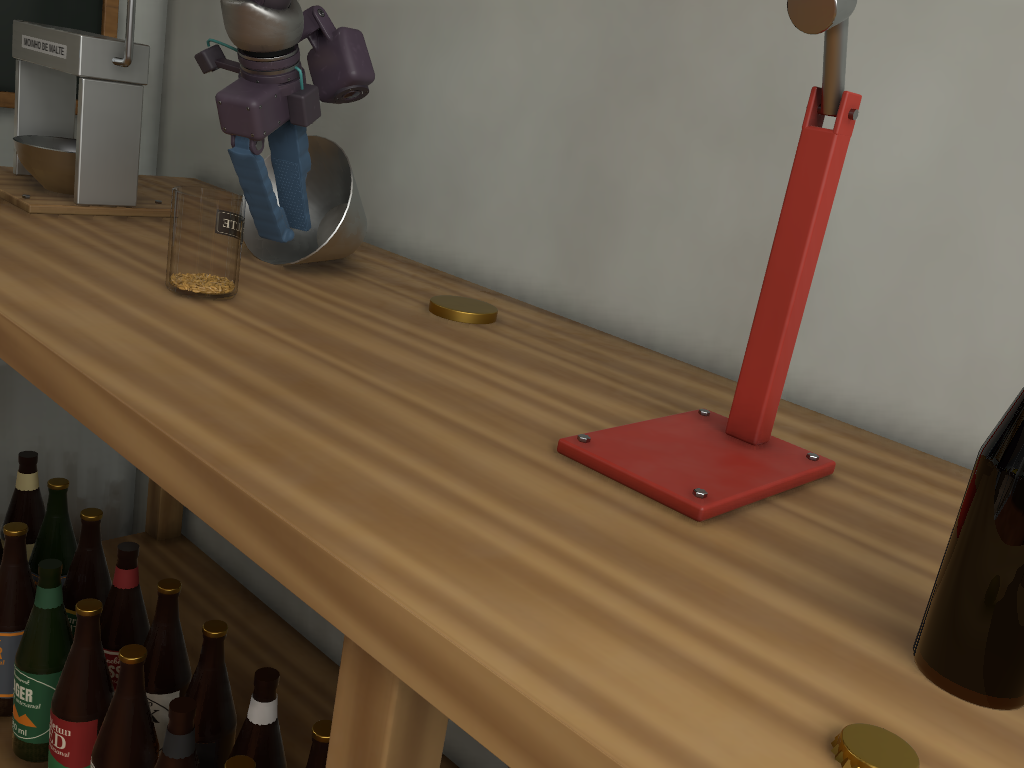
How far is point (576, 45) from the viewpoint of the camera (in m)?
1.126

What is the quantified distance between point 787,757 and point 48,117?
1.339 metres

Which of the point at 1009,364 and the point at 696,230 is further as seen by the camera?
the point at 696,230

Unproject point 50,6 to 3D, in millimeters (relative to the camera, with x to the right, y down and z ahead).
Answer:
(-753, -616, 1594)

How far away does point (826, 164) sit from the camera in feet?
2.364

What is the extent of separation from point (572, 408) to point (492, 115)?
0.534m

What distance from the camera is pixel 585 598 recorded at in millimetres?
523

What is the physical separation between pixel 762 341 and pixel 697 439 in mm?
93

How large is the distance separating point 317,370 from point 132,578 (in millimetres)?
637

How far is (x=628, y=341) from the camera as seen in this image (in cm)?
111.2

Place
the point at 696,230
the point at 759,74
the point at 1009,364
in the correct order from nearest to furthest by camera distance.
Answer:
the point at 1009,364, the point at 759,74, the point at 696,230

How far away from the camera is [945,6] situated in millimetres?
849

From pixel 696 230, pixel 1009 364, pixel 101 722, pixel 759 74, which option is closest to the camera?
pixel 1009 364

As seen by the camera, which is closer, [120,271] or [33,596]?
[120,271]

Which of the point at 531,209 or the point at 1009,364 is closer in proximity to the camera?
the point at 1009,364

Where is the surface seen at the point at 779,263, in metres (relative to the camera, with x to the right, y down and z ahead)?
(0.206, -0.093, 0.754)

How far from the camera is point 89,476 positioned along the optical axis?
6.327 feet

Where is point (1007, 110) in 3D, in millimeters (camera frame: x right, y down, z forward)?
(417, -230, 823)

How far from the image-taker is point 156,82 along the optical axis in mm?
1769

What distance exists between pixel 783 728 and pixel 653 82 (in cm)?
78.5

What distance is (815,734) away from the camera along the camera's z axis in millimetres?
440

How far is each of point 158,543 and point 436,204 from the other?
942mm

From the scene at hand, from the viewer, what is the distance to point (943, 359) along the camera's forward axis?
2.882ft
